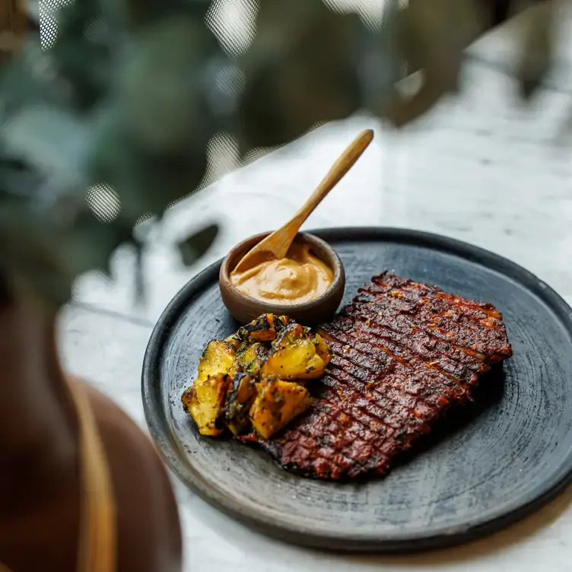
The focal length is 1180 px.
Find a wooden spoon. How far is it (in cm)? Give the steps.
Pixel: (293, 225)
Edge pixels: (243, 271), (373, 132)
Size in pixels = √((373 - 243)² + (271 - 132)²) = 190 px
Actual size ≈ 12.2 cm
Distance from the camera = focal length × actual size / size in pixels = 1180 × 12.2 / 190 = 75.8 cm
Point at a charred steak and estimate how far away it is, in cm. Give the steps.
Pixel: (389, 376)
Edge pixels: (286, 469), (471, 300)
Size in pixels = √((471 - 286)² + (469 - 300)²) = 251 px
Actual size ≈ 14.6 cm
Distance from the camera = focal length × actual size / size in pixels = 1180 × 14.6 / 251 = 68.6 cm
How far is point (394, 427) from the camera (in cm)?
65.9
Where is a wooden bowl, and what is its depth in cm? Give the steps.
Pixel: (297, 310)
Edge pixels: (220, 287), (344, 284)
Size in pixels = √((344 - 220)² + (287 - 284)²) = 124 px
Actual size ≈ 7.7 cm
Distance from the camera = focal length × actual size / size in pixels = 1180 × 7.7 / 124 = 73.3 cm
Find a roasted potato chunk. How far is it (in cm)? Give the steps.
Pixel: (296, 355)
Edge pixels: (260, 369), (326, 345)
Size in pixels = √((326 - 260)² + (369 - 345)²) = 70 px
Actual size ≈ 4.0 cm
Distance from the camera = focal length × actual size / size in pixels = 1180 × 4.0 / 70 = 67.4 cm
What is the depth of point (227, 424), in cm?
66.5
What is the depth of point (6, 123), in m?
0.355
